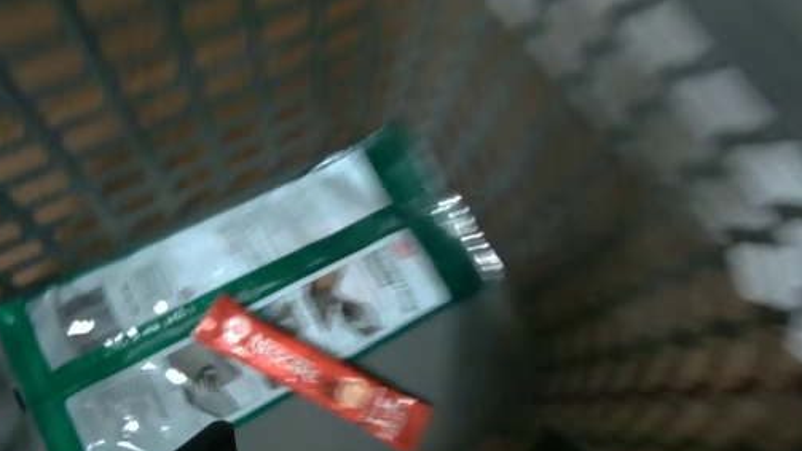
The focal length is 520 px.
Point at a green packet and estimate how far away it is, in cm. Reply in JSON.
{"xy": [356, 263], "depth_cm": 37.8}
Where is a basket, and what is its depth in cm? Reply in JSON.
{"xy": [93, 109], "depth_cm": 24.9}
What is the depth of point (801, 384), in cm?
16.7
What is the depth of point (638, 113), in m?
0.232
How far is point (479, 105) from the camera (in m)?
0.322
